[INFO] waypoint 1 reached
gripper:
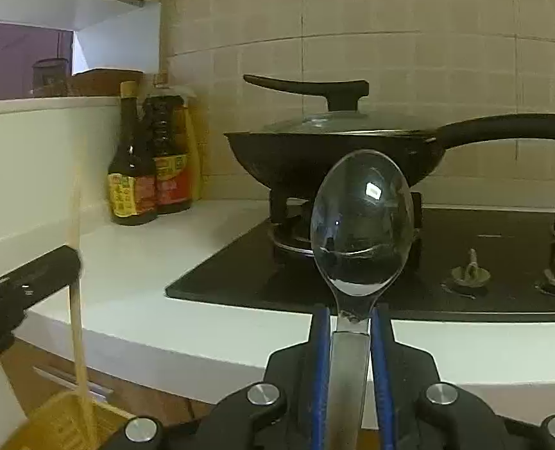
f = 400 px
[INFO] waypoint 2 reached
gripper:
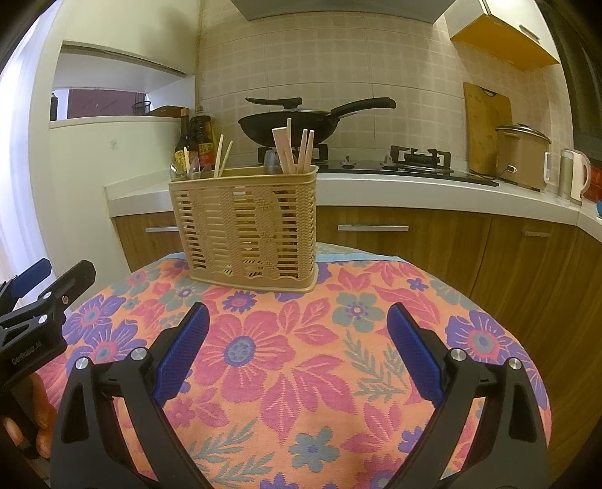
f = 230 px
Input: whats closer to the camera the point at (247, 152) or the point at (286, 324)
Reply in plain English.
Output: In this photo, of the point at (247, 152) and the point at (286, 324), the one closer to the camera is the point at (286, 324).
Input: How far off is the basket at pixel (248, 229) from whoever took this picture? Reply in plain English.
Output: The basket at pixel (248, 229) is at a depth of 26 centimetres.
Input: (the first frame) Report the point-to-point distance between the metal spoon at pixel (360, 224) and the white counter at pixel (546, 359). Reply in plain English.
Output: In the real scene, the metal spoon at pixel (360, 224) and the white counter at pixel (546, 359) are separated by 22 centimetres, point to point.
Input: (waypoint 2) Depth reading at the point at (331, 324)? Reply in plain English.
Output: Measured from the camera, the point at (331, 324) is 23 centimetres away.
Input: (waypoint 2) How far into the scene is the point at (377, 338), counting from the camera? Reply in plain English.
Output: The camera sees the point at (377, 338) at a depth of 21 centimetres.
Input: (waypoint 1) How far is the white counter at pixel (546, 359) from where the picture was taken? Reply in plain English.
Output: The distance from the camera to the white counter at pixel (546, 359) is 23 centimetres.
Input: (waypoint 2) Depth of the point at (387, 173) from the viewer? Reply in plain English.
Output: The point at (387, 173) lies at roughly 47 centimetres from the camera.
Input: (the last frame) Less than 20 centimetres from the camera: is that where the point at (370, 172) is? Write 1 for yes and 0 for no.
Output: 0
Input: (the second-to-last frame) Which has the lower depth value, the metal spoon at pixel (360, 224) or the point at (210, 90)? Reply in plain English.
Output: Comparing the metal spoon at pixel (360, 224) and the point at (210, 90), the smaller distance from the camera belongs to the metal spoon at pixel (360, 224).
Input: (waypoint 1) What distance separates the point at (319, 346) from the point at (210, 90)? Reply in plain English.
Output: The real-world distance between the point at (319, 346) and the point at (210, 90) is approximately 87 centimetres.
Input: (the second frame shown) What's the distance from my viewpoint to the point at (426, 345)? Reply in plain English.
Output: The estimated depth of the point at (426, 345) from the camera is 7 centimetres.
